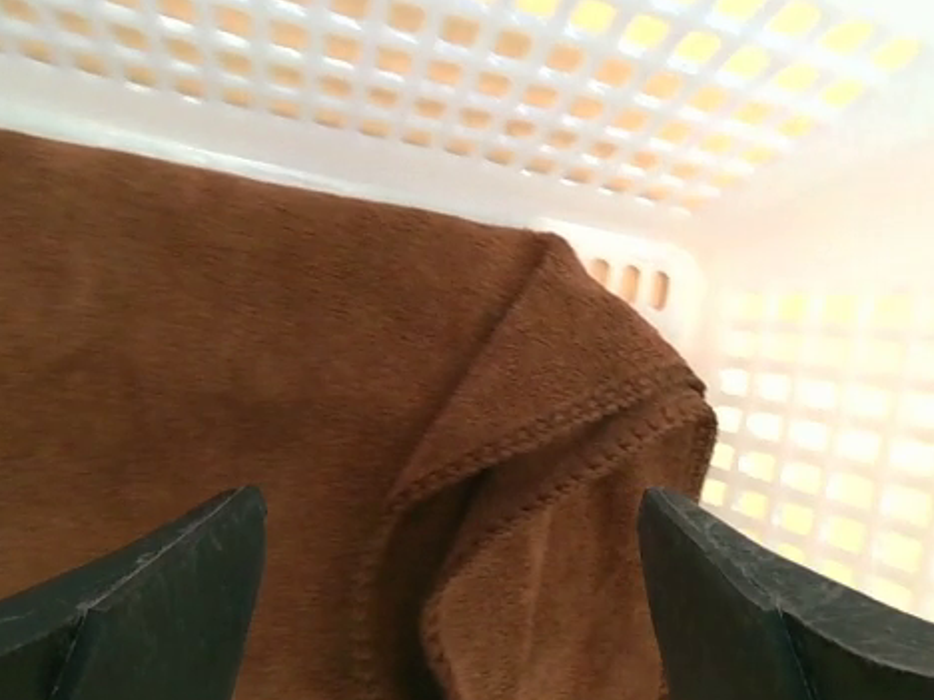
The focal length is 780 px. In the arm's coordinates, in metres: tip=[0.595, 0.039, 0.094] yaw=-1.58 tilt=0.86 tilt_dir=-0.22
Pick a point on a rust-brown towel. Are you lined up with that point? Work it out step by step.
Rust-brown towel: at (90, 338)
Going straight down, the gripper lands at: (418, 477)
Error right in the picture ≈ -0.071 m
Error up in the picture ≈ 0.033 m
Picture right, in the arm's axes = (cos(yaw), sin(yaw)) = (cos(-1.58), sin(-1.58)) = (-0.009, -1.000)
Picture up, in the arm's axes = (-sin(yaw), cos(yaw)) = (1.000, -0.009)
Move = error right * picture right + error up * picture up = -0.071 * (-0.009, -1.000) + 0.033 * (1.000, -0.009) = (0.034, 0.071) m
Target = tip + move = (0.595, 0.039) + (0.034, 0.071) = (0.629, 0.110) m
Length of the move = sqrt(0.034^2 + 0.071^2) = 0.079 m
Lined up (within 0.02 m)? 0.079 >= 0.02, so no
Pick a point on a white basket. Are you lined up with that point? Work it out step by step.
White basket: at (823, 146)
Going straight down, the gripper lands at: (418, 477)
Error right in the picture ≈ 0.081 m
Error up in the picture ≈ 0.072 m
Picture right, in the arm's axes = (cos(yaw), sin(yaw)) = (cos(-1.58), sin(-1.58)) = (-0.009, -1.000)
Picture up, in the arm's axes = (-sin(yaw), cos(yaw)) = (1.000, -0.009)
Move = error right * picture right + error up * picture up = 0.081 * (-0.009, -1.000) + 0.072 * (1.000, -0.009) = (0.071, -0.082) m
Target = tip + move = (0.595, 0.039) + (0.071, -0.082) = (0.666, -0.043) m
Length of the move = sqrt(0.071^2 + (-0.082)^2) = 0.108 m
Lined up (within 0.02 m)? 0.108 >= 0.02, so no
